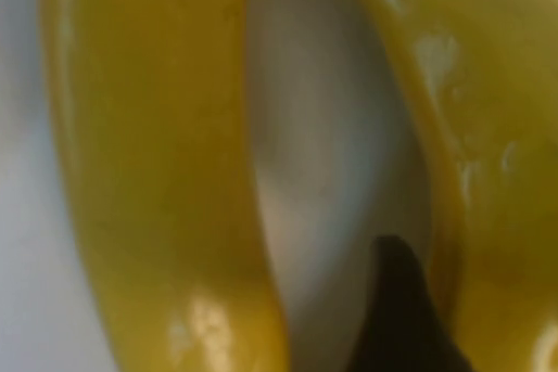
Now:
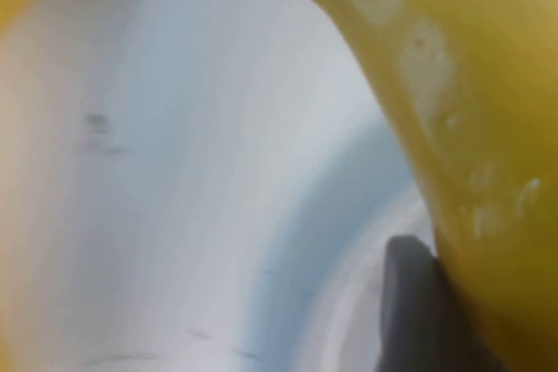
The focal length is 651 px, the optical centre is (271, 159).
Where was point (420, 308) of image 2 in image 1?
on the gripper
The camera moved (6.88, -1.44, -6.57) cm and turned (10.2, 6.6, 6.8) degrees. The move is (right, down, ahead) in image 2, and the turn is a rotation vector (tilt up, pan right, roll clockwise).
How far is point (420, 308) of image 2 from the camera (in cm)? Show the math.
Same point in image 1: it moves with the camera, so can't triangulate
Depth ≈ 9.1 cm
